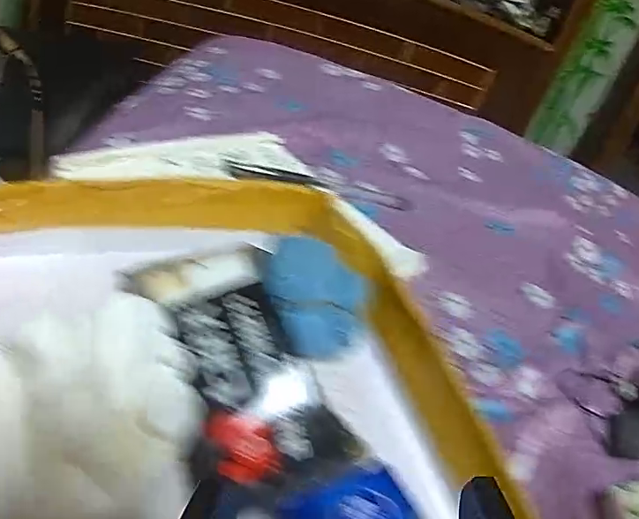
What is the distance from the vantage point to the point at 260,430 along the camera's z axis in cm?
19.8

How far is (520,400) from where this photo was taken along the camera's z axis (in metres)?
0.30

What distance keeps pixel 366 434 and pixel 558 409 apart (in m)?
0.14

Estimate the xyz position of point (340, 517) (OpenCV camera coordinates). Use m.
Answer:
(0.007, 0.093, 0.182)

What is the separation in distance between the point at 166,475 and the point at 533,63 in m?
1.21

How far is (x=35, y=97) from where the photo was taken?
91.3 centimetres

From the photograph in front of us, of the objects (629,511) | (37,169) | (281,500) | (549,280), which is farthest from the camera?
(37,169)

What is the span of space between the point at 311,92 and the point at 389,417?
1.298 feet

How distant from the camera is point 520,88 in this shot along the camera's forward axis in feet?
3.81

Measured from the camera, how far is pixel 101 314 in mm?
199

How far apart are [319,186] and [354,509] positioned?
0.27 meters

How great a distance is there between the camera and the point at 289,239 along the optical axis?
257 mm

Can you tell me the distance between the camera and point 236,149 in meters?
0.41

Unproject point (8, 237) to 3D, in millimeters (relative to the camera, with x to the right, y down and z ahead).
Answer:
(-158, -17, 246)

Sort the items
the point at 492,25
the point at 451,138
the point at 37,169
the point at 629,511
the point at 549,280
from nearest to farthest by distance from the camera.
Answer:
the point at 629,511
the point at 549,280
the point at 451,138
the point at 37,169
the point at 492,25

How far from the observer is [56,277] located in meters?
0.25

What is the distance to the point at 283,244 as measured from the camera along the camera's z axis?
256 millimetres

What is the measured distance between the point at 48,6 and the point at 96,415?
1.29 m

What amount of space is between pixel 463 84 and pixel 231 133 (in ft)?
2.89

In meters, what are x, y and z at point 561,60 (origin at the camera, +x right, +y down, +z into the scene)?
(0.543, -0.478, 1.112)

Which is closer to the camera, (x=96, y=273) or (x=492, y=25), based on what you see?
(x=96, y=273)

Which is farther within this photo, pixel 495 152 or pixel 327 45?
pixel 327 45

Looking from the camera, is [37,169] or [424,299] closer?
[424,299]
